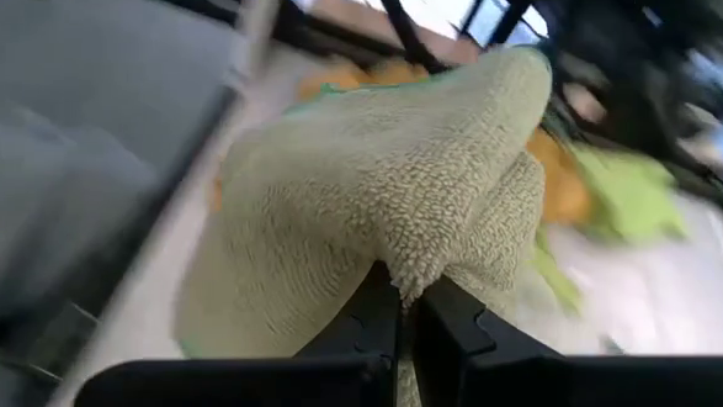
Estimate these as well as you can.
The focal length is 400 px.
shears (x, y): no shears visible
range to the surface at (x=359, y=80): 21.2 inches
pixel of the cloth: (x=372, y=236)
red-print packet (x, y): no red-print packet visible
